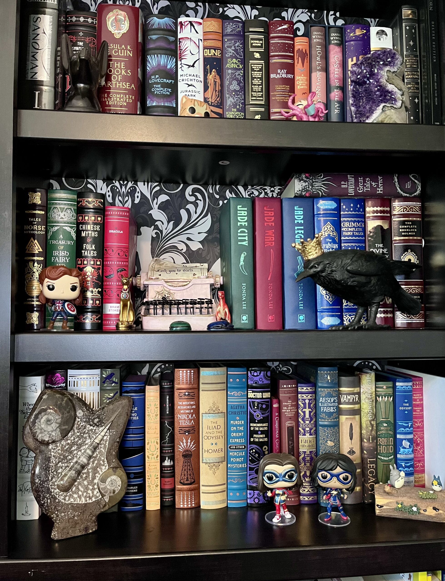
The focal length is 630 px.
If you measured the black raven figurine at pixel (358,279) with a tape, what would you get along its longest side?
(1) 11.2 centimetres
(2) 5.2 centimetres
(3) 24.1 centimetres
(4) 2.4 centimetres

3

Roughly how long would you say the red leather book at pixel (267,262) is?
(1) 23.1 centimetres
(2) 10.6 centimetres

1

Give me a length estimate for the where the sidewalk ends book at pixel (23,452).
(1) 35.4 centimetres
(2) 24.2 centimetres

2

